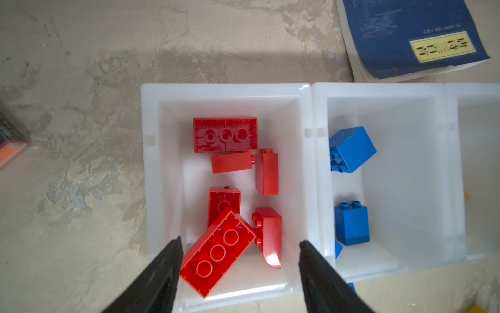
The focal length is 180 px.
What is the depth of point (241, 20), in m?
0.21
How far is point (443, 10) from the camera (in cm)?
23.4
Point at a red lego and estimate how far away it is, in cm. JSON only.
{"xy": [221, 135], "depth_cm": 17.4}
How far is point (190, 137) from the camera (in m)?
0.20
